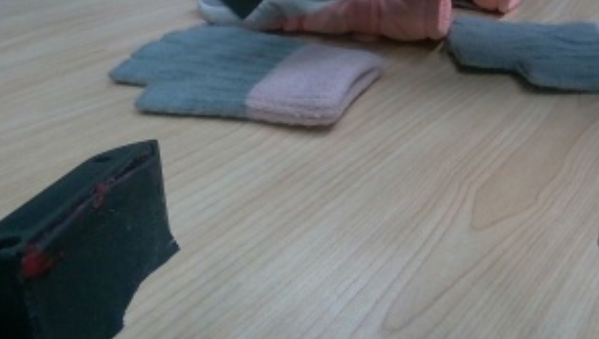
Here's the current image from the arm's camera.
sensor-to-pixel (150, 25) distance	36.6 cm.
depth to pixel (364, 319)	14.7 cm.
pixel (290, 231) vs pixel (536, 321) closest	Pixel (536, 321).
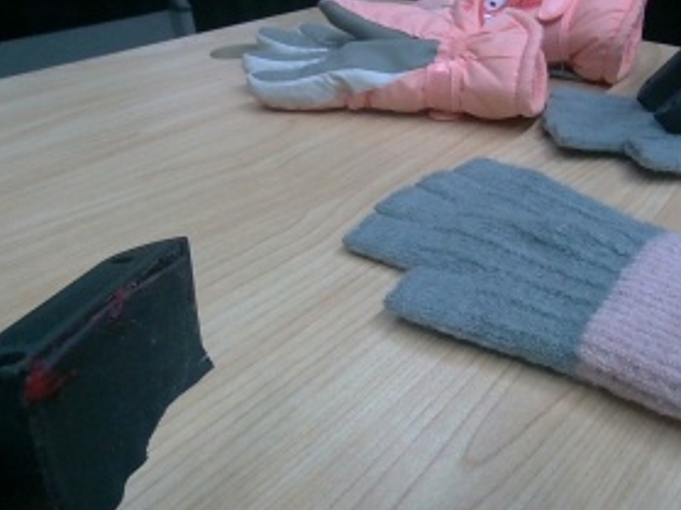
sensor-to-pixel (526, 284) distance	17.8 cm.
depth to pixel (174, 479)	14.8 cm.
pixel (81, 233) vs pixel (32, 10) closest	Pixel (81, 233).
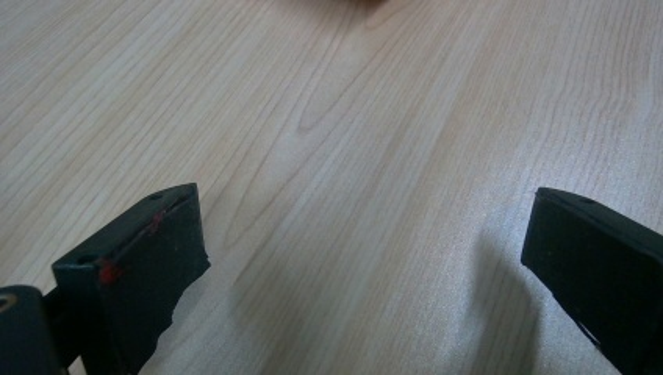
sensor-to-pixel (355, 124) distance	12.9 cm.
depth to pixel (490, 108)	12.7 cm.
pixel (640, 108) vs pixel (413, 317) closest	Pixel (413, 317).
